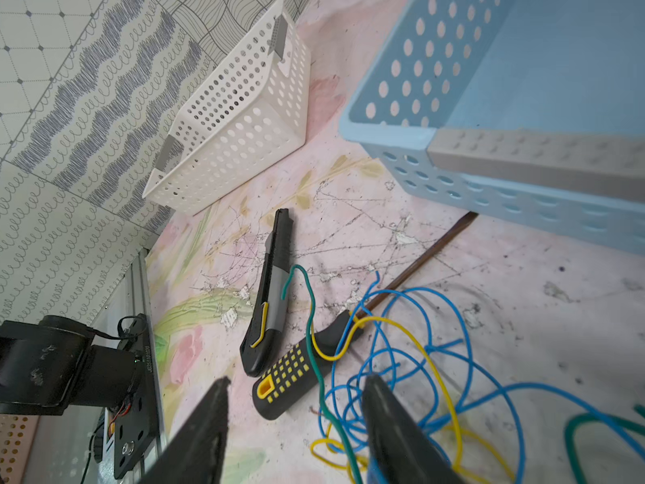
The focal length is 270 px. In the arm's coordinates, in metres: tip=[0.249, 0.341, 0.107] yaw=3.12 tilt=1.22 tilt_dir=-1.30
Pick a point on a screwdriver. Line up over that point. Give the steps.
Screwdriver: at (288, 374)
Spot straight below the gripper: (397, 418)
Gap right in the image ≈ -0.060 m
Gap up in the image ≈ 0.025 m
Image right, in the arm's axes = (cos(yaw), sin(yaw)) = (cos(3.12), sin(3.12)) = (-1.000, 0.022)
Image up, in the arm's axes = (-sin(yaw), cos(yaw)) = (-0.022, -1.000)
Move = gap right * image right + gap up * image up = -0.060 * (-1.000, 0.022) + 0.025 * (-0.022, -1.000) = (0.059, -0.026) m
Goal = tip + move = (0.249, 0.341) + (0.059, -0.026) = (0.308, 0.315) m
Length of the move = sqrt(0.059^2 + (-0.026)^2) = 0.064 m
Lined up before moving (within 0.02 m)? 0.064 >= 0.02, so no
